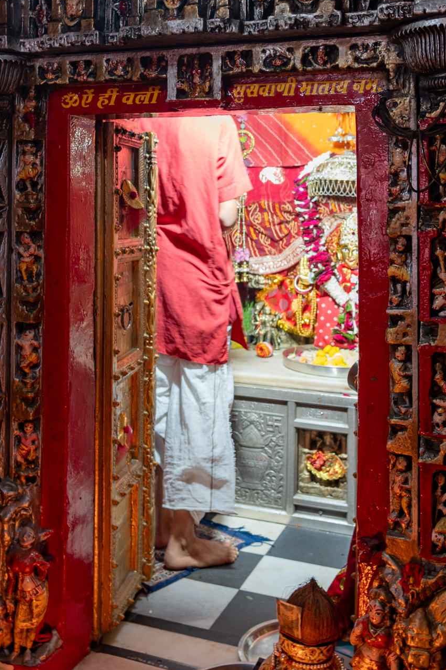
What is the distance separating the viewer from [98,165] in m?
3.79

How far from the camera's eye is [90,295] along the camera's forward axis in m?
3.73

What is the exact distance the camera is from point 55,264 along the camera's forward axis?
3.52m

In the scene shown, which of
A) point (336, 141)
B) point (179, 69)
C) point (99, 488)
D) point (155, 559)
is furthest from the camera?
point (336, 141)

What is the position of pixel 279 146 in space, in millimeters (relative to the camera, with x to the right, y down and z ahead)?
(514, -1710, 7056)

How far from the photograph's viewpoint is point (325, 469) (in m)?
6.04

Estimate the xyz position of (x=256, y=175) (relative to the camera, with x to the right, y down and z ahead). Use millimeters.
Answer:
(313, -1490, 7254)

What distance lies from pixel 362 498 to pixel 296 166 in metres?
4.55

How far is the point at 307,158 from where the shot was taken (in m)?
7.01

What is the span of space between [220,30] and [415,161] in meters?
0.92

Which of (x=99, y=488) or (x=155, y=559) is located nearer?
(x=99, y=488)

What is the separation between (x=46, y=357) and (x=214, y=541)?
2.37m

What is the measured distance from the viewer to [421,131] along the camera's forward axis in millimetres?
2716

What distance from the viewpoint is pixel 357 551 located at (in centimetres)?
312

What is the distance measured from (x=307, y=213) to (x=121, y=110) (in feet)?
12.8

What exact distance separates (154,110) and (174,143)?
1674 millimetres

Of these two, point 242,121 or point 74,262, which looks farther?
point 242,121

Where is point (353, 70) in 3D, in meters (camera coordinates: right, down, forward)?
(0.50, -1.01, 2.98)

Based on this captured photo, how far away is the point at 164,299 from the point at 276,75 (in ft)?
7.78

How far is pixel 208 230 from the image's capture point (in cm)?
517

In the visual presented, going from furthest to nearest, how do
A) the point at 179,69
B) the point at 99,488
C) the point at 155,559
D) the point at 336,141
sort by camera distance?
the point at 336,141, the point at 155,559, the point at 99,488, the point at 179,69

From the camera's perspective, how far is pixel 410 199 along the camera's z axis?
2.87 meters
